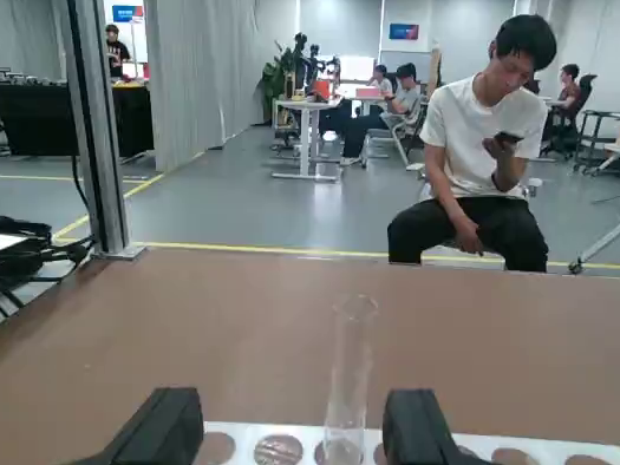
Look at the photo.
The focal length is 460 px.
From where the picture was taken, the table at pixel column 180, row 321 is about 509mm away.
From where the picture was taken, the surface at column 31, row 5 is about 6167mm away.
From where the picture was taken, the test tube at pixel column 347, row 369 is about 182mm away.
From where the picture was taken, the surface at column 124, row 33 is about 6046mm away.
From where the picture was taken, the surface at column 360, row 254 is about 2772mm away.
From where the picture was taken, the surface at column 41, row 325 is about 495mm away.
